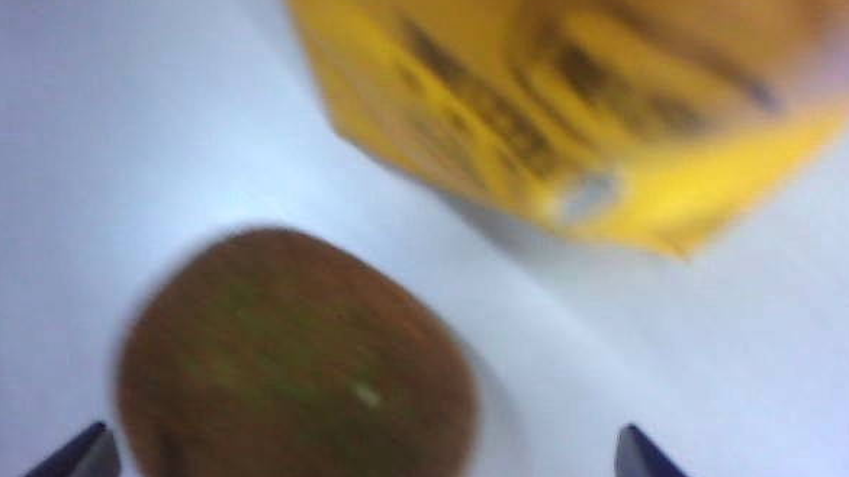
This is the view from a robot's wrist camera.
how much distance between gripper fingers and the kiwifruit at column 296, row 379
about 1.0 inches
